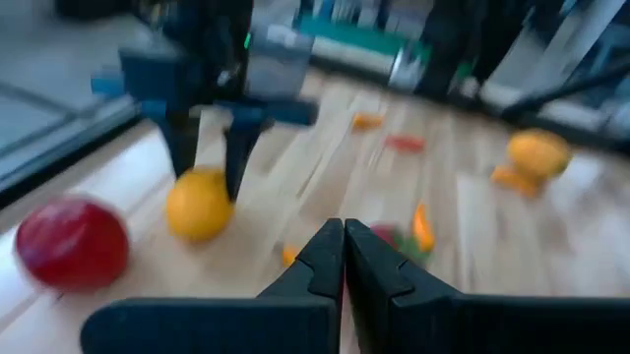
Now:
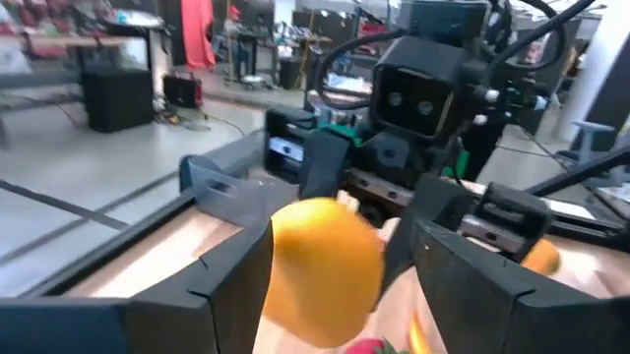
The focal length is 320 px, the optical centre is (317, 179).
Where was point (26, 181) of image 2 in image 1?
out of view
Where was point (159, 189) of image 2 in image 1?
hidden
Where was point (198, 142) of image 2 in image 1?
hidden
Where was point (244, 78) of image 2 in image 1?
out of view
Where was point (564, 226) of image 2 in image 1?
[575, 129]
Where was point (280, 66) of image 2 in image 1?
out of view
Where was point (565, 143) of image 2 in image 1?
[578, 54]
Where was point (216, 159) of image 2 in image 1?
hidden
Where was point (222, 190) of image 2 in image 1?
hidden
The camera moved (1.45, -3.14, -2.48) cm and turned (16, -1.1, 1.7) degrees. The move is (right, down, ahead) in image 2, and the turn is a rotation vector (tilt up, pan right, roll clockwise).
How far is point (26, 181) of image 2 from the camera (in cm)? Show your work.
In image 1: out of view, so can't triangulate
Depth: about 218.7 cm
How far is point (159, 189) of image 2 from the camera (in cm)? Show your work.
In image 1: hidden, so can't triangulate
Depth: about 230.3 cm
